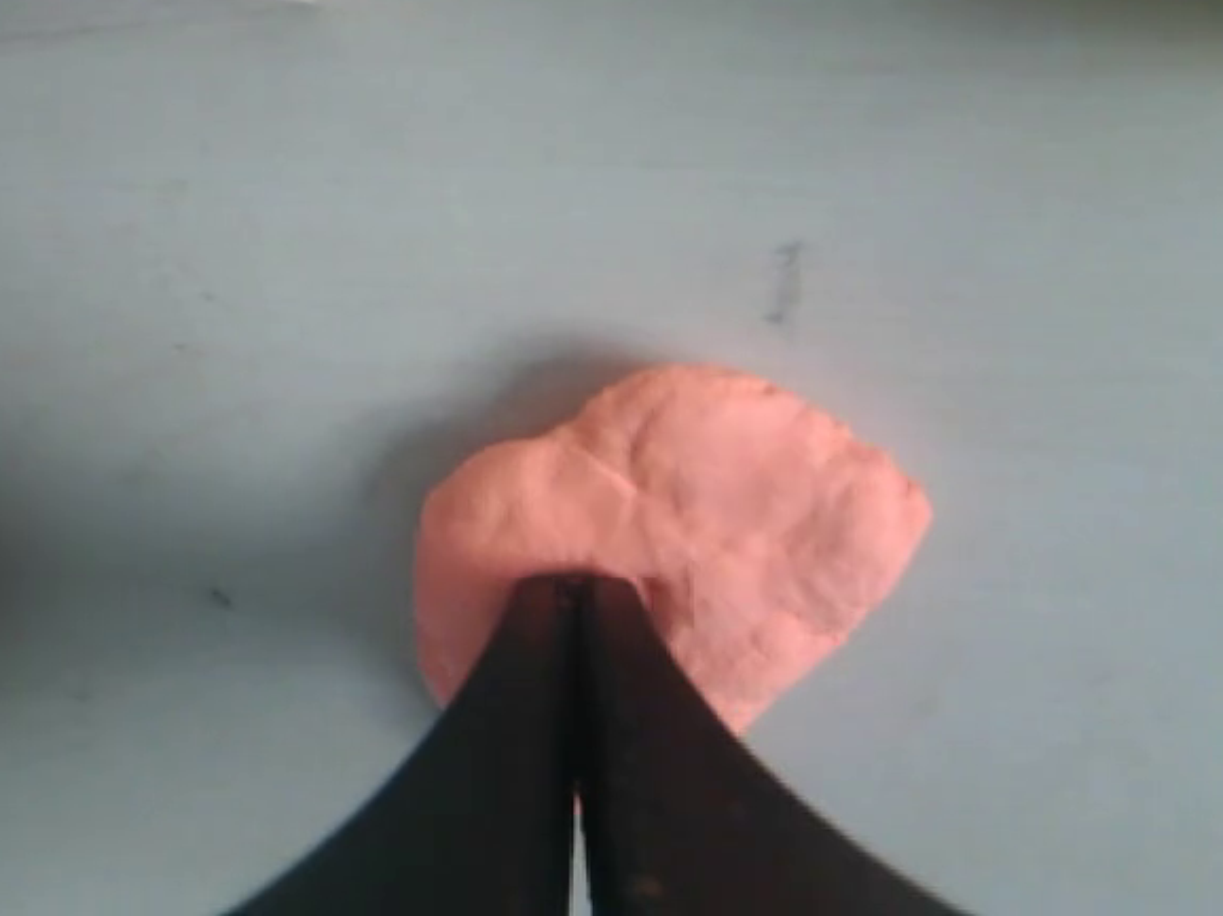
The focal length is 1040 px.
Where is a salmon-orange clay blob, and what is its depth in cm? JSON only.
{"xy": [699, 483], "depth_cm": 11.9}
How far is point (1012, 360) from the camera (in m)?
0.119
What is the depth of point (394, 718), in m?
0.145
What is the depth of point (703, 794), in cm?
7.3
